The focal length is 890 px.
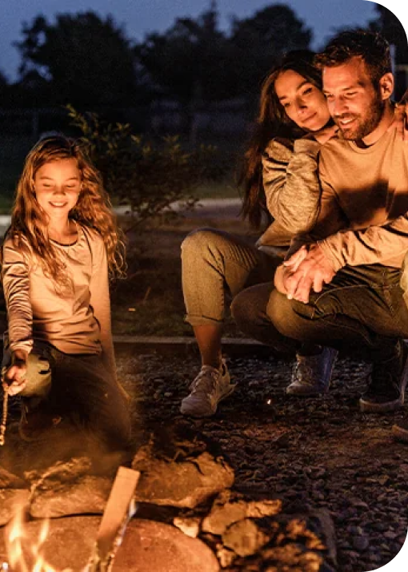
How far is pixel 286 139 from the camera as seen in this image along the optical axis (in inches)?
170

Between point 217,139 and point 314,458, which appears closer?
point 314,458

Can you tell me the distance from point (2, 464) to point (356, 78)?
7.18ft

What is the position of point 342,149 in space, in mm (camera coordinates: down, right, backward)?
(-633, 640, -4137)

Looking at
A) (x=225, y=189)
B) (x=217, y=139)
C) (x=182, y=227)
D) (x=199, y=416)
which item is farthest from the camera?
(x=217, y=139)

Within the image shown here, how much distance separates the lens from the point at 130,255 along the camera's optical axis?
8.42 meters

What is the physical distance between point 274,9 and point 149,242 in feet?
99.9

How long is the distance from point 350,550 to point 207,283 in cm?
178

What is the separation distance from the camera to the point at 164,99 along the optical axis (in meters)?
29.4

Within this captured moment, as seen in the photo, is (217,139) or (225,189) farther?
(217,139)

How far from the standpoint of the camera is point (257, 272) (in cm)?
446

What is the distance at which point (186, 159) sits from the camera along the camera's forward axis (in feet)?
24.9

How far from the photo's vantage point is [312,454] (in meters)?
3.69

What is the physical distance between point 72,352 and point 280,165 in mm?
1334

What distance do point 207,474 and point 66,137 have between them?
1902mm

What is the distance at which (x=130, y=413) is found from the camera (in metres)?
4.21

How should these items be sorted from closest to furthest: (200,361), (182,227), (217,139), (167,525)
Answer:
1. (167,525)
2. (200,361)
3. (182,227)
4. (217,139)

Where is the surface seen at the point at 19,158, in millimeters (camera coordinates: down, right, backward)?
(-3245, -4690, -22688)

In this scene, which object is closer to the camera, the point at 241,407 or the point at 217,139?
the point at 241,407

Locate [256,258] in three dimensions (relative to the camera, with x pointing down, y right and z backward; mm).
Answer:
(-137, 260, -4434)

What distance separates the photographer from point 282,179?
4242 mm

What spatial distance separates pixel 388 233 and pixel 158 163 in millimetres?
3909

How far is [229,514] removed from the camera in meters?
2.84
